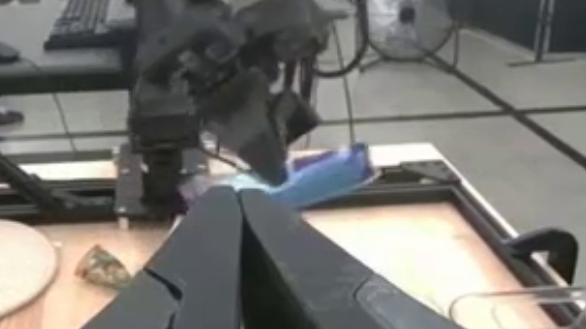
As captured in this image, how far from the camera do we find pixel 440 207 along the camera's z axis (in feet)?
2.84

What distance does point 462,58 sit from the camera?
410.8 cm

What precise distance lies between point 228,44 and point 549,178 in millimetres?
2566

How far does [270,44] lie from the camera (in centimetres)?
48.6

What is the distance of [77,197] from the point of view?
0.82 meters

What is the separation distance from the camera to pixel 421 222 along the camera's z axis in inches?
32.71

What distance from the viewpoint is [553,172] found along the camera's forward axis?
2.88m

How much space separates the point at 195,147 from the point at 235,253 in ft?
2.51

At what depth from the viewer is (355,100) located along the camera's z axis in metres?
3.31

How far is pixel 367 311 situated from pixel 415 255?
71.2 centimetres

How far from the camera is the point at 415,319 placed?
0.225 feet

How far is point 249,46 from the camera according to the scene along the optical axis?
0.48 metres

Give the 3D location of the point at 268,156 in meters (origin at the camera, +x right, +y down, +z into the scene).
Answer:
(-0.019, -0.006, 0.471)

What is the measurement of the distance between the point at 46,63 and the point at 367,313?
3.992 feet

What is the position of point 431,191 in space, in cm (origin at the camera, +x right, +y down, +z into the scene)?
(16.7, 3.1, 88.5)

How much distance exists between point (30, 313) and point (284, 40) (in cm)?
37.9

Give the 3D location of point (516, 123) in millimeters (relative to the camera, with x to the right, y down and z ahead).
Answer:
(1009, -204, 3320)
